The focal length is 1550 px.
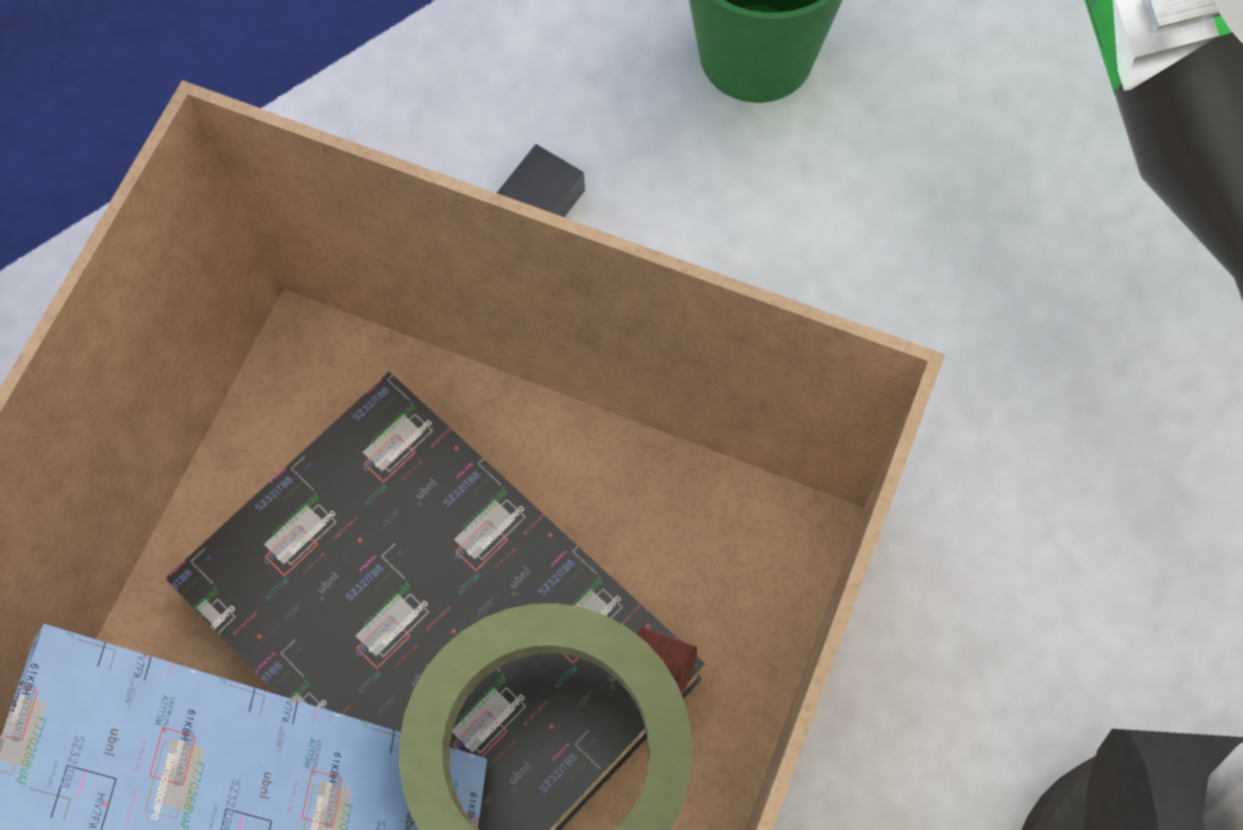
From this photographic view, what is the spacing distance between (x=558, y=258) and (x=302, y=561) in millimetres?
180

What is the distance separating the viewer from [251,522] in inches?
26.07

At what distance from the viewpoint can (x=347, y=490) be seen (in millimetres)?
667

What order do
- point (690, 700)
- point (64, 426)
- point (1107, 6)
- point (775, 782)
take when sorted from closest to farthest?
1. point (775, 782)
2. point (64, 426)
3. point (1107, 6)
4. point (690, 700)

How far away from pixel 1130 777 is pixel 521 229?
28.5 cm

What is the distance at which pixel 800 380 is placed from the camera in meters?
0.596

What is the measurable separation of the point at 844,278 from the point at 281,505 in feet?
0.926

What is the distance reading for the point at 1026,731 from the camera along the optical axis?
660mm

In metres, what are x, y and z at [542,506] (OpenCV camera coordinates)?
(-0.036, 0.041, 0.696)

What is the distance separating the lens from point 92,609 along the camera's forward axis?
2.176 ft

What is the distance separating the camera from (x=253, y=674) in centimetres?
67.0

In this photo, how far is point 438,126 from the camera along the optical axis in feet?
2.530

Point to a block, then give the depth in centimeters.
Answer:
(545,182), 73.9 centimeters

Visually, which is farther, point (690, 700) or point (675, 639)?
point (690, 700)

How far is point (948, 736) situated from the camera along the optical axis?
0.660m

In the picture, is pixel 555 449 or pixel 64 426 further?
pixel 555 449

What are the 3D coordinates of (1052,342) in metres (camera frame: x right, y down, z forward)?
(0.201, -0.034, 0.725)

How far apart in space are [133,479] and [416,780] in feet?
0.631
